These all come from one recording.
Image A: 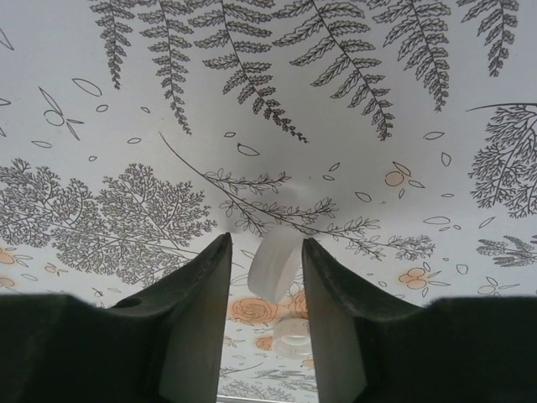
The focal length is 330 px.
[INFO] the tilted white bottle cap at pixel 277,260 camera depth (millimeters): 147
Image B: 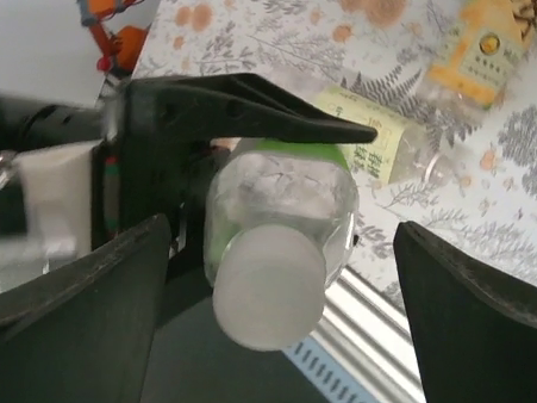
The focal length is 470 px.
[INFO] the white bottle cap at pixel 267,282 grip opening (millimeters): 32
